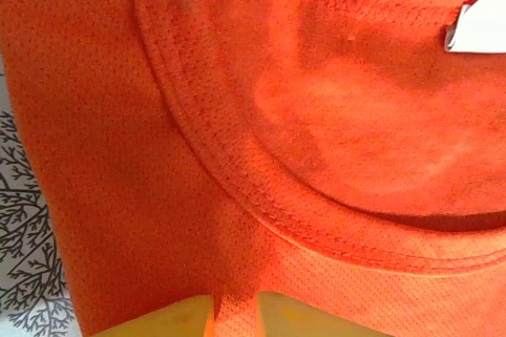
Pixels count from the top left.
In the gripper's forward direction, the gap from the tips to the white label measures 4.8 centimeters.
Pointing the fingers straight at the white label calls for a shift of 7.1 centimeters to the right and 5.7 centimeters up.
